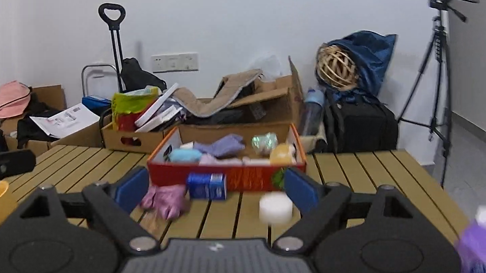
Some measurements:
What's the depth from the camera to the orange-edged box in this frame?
471 mm
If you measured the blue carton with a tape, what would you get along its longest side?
75 mm
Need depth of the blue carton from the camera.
461 mm
